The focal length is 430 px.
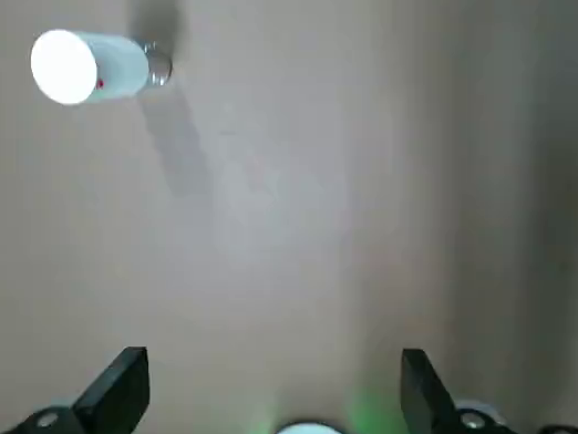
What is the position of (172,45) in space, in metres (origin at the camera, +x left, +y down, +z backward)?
(0.144, -0.211, -0.531)

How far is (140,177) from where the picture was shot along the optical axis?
0.59 meters

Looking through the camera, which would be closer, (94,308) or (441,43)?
(441,43)

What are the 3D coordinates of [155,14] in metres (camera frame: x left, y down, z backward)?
(0.162, -0.245, -0.521)

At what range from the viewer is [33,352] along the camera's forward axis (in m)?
0.72

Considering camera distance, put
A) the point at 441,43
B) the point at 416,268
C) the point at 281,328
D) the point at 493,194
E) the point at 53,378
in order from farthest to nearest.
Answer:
the point at 53,378 > the point at 281,328 > the point at 416,268 > the point at 493,194 > the point at 441,43

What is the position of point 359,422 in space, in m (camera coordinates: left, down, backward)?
(-0.116, 0.337, -0.700)

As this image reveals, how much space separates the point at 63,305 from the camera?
0.68 m

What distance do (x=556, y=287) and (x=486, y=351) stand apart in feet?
0.45

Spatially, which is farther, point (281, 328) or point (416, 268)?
point (281, 328)

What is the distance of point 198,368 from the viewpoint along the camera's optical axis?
0.69m

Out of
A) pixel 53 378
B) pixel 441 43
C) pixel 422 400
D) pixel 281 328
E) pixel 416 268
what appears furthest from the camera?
pixel 53 378

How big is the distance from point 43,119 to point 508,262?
0.66 meters

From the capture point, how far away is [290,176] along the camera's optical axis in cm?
57.4

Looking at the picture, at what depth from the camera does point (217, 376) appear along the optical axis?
69.7cm

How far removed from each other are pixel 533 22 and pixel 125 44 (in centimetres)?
45.0

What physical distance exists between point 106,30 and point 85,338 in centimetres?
46.8

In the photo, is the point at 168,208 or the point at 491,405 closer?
the point at 168,208

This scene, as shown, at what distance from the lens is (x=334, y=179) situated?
56.9 cm

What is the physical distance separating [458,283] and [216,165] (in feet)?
1.23

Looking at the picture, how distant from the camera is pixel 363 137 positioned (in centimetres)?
54.7

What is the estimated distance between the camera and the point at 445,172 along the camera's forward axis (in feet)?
1.81

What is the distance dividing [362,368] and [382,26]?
1.603 ft
